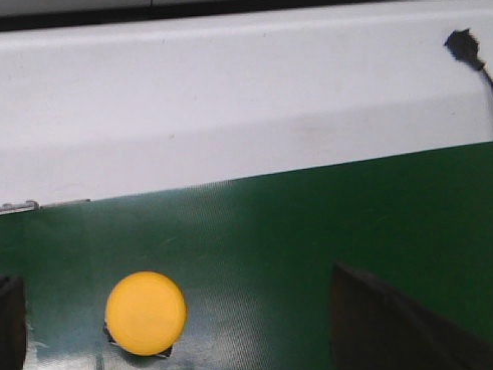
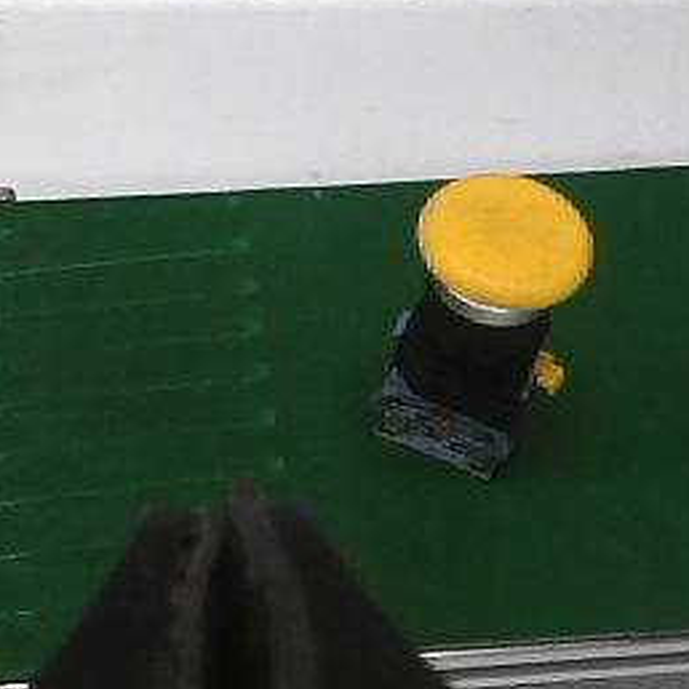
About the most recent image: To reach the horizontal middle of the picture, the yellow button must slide left.
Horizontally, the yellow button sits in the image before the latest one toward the left.
